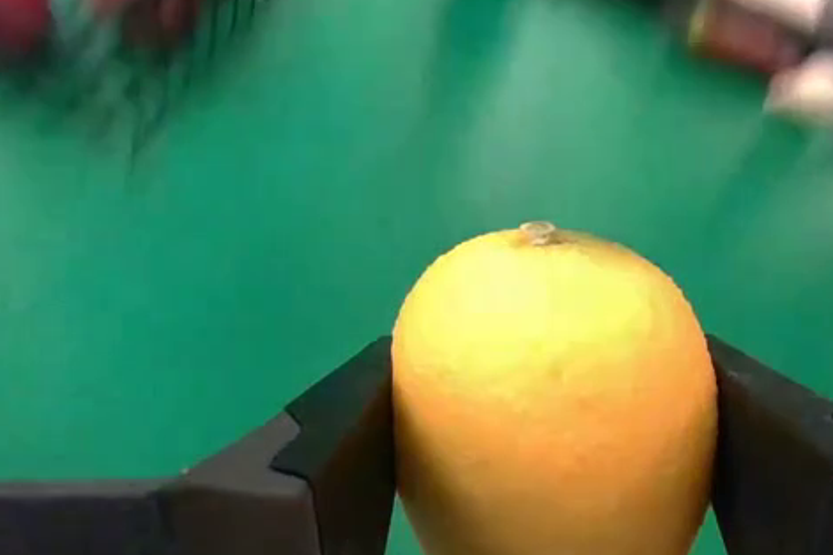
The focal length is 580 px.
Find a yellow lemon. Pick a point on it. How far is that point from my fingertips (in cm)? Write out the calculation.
Where the fingertips would meet: at (546, 369), depth: about 11.0 cm
Yellow lemon: at (554, 370), depth: about 7.7 cm
Forward = object depth - fingertip depth = 7.7 - 11.0 = -3.3 cm
Right of the fingertips: about -0.2 cm
Down from the fingertips: about -0.6 cm
Straight-line distance = sqrt(forward^2 + right^2 + down^2) = sqrt((-3.3)^2 + (-0.2)^2 + (-0.6)^2) = 3.4 cm
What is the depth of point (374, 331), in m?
0.333
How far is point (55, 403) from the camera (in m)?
0.279
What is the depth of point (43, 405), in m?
0.278
